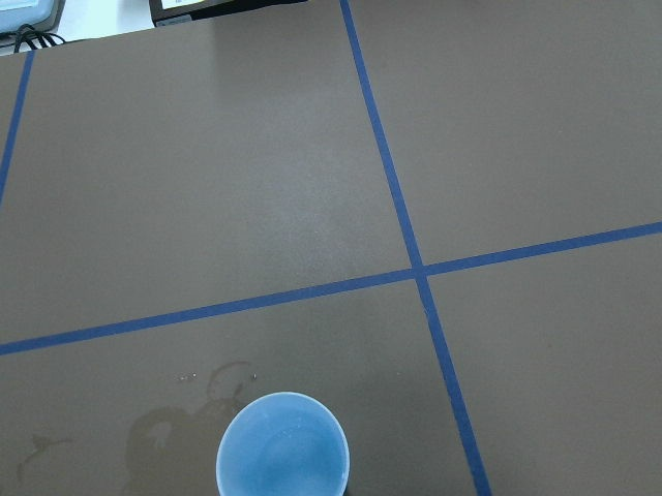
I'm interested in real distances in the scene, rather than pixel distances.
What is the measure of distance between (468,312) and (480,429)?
0.300 feet

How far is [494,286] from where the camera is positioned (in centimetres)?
40.5

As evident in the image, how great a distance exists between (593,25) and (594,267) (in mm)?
318

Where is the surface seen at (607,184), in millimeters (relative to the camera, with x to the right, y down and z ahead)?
(259, -58, 446)

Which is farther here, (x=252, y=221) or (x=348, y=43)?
(x=348, y=43)

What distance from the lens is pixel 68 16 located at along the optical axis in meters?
0.801

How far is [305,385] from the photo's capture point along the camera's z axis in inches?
14.83

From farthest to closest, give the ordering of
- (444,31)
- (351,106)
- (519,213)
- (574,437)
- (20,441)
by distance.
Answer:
(444,31), (351,106), (519,213), (20,441), (574,437)

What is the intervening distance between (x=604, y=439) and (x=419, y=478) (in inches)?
5.39

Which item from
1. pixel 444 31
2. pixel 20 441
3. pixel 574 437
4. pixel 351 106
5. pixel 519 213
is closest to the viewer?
pixel 574 437

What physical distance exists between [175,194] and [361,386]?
0.862 ft

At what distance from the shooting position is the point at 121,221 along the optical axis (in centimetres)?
46.5

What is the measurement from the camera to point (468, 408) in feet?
1.180

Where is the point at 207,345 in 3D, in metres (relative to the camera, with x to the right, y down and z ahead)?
(-0.103, 0.083, 0.398)

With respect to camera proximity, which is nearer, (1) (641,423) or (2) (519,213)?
(1) (641,423)

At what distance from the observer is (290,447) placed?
0.350 metres

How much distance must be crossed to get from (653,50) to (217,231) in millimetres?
510

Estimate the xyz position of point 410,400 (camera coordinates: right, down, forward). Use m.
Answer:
(0.060, 0.118, 0.365)

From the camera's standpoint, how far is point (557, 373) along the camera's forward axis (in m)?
0.367

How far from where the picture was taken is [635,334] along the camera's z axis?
14.86 inches

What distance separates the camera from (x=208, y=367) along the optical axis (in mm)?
389

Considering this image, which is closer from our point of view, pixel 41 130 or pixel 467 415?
pixel 467 415

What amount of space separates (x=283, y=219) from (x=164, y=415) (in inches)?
7.74
